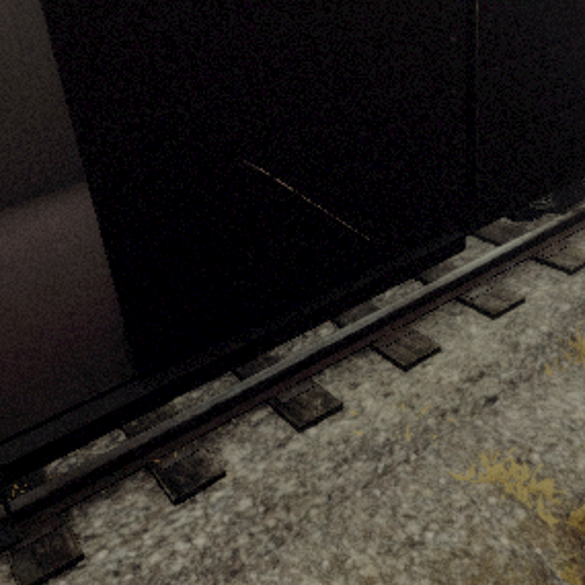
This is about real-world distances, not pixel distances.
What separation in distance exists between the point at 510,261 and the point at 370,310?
151cm

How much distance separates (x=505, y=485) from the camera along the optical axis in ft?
14.8

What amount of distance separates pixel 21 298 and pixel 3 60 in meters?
2.47

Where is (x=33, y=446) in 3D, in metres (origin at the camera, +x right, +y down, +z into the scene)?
(-1.29, 0.74, 3.24)

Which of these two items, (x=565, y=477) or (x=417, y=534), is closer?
(x=417, y=534)

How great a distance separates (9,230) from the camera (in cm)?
553

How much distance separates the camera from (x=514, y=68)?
14.7 ft

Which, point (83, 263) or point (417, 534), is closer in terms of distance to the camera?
point (417, 534)

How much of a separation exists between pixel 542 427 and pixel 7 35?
17.7ft

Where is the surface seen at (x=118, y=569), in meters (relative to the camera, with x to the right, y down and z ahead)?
(-1.09, 1.66, 4.16)

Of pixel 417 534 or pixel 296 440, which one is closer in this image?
pixel 417 534

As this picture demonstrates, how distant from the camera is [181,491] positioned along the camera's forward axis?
14.9 ft

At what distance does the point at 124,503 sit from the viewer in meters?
4.56

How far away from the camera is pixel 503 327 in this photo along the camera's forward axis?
19.1ft

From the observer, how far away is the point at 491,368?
18.0ft

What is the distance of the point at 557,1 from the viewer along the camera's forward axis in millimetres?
4486

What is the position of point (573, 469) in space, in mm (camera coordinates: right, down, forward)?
(1822, 1122, 4735)

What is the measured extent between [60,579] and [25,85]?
4.13 meters

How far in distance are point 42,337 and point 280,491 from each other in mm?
1879

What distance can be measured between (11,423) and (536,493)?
3274 mm

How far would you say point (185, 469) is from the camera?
4703 millimetres
